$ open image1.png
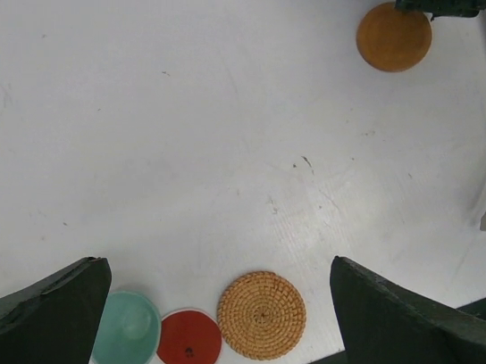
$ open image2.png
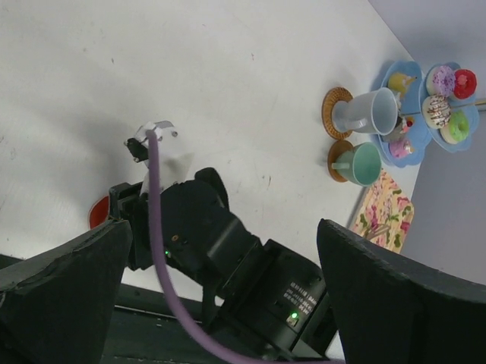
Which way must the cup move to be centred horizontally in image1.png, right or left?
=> Right.
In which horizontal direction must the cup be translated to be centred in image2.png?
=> Left.
